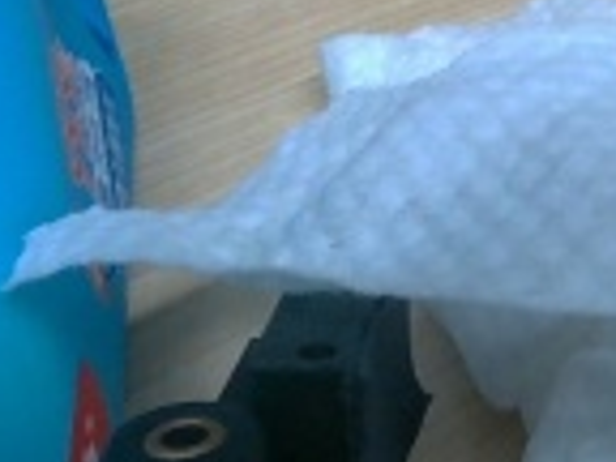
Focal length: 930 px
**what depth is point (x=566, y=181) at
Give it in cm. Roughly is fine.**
8cm.

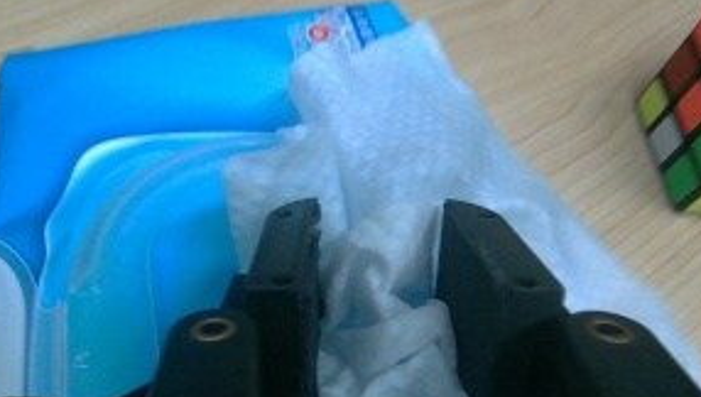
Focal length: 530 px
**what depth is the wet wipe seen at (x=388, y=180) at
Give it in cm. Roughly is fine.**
12cm.

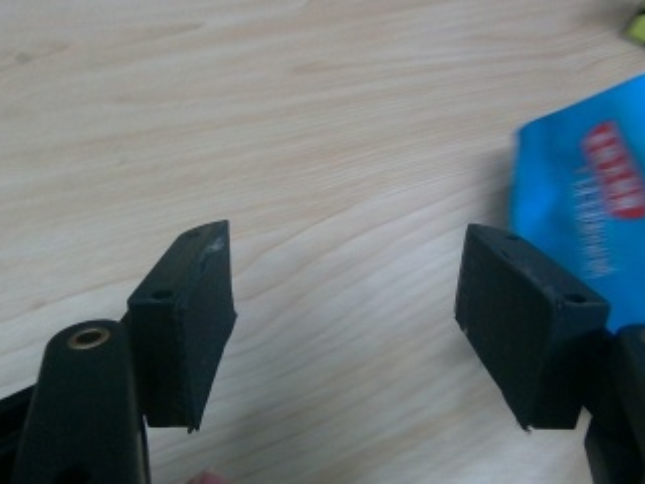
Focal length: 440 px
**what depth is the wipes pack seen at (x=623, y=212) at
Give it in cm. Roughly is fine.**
14cm.

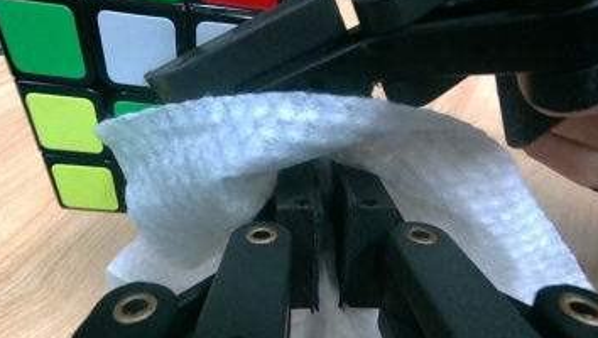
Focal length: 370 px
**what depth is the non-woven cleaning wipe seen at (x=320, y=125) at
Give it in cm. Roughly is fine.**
7cm.

